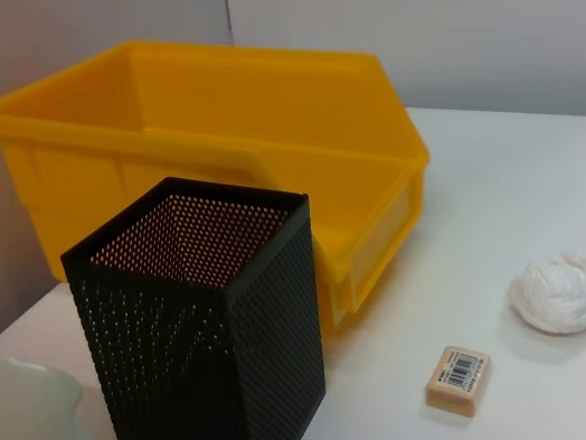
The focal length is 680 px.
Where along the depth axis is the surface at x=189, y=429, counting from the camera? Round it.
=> Roughly 27 cm
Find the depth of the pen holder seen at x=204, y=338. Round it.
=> Roughly 24 cm
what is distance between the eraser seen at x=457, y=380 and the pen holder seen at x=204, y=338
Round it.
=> Roughly 13 cm
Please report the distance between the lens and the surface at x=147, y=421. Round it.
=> Roughly 28 cm
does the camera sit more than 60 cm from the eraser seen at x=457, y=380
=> No
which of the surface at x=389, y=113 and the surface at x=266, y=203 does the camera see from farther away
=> The surface at x=389, y=113
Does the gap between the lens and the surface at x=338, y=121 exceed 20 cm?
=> Yes
